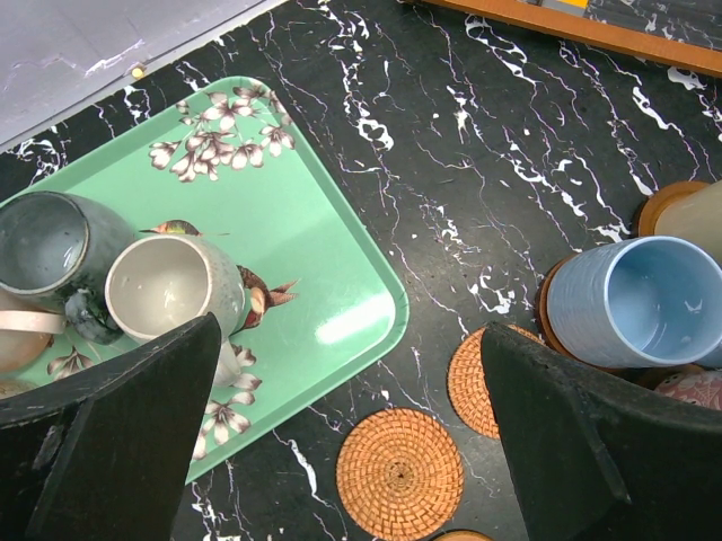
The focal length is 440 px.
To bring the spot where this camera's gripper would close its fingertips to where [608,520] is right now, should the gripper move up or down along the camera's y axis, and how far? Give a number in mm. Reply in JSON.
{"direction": "down", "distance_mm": 23}

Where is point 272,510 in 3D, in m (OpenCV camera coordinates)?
(-0.068, 0.201, 0.373)

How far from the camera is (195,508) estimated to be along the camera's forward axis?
1.226ft

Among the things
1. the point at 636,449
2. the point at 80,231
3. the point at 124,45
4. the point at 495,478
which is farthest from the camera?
the point at 124,45

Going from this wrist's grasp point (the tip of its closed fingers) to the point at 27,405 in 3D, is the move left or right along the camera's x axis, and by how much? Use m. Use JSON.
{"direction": "left", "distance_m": 0.054}

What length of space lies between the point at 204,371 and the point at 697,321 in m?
0.358

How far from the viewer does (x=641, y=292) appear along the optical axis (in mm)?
382

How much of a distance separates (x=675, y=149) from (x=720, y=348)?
0.699ft

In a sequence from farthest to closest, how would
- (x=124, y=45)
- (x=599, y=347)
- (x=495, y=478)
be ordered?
(x=124, y=45) → (x=495, y=478) → (x=599, y=347)

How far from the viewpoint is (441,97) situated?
1.449 ft

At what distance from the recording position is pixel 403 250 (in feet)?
1.355

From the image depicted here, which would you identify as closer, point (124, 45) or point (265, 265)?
point (265, 265)

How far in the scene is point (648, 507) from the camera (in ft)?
0.214

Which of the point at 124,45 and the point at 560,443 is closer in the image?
the point at 560,443

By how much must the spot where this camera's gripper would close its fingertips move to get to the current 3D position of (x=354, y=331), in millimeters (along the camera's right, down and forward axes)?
(4, 33, 247)

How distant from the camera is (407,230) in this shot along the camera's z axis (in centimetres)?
41.6

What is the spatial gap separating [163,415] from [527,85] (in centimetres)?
46.1

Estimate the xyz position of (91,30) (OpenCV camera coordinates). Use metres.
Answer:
(-0.248, -0.231, 0.416)

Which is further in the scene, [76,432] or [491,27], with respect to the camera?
[491,27]

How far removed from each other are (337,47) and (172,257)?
27.3 cm

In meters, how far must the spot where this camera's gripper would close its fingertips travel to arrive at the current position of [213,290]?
0.195

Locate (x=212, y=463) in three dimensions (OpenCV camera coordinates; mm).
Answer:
(-115, 157, 363)

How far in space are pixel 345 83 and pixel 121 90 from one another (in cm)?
23.0

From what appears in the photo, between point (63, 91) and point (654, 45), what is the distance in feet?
1.926

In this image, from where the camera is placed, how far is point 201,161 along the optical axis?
16.82 inches

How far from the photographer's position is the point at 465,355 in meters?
0.389

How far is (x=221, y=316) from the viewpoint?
0.331m
